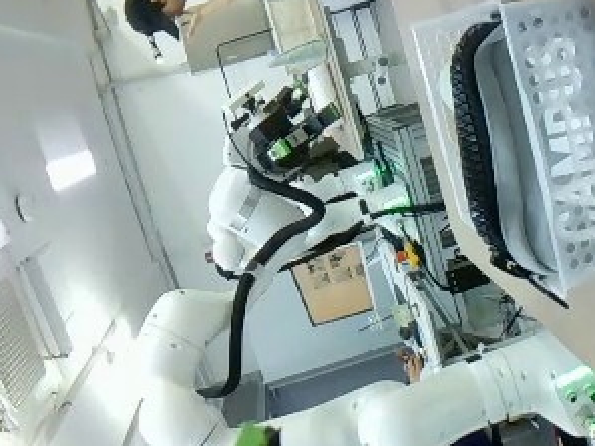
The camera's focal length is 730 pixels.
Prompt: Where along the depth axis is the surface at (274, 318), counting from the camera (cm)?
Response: 514.1 centimeters

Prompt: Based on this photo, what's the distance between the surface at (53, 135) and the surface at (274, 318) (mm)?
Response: 1994 millimeters

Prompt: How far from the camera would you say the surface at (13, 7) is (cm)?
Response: 399.5 centimeters

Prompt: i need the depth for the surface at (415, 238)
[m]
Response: 2.428 meters

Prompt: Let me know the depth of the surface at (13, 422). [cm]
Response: 275.4 centimeters

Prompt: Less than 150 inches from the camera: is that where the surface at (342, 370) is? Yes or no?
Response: no

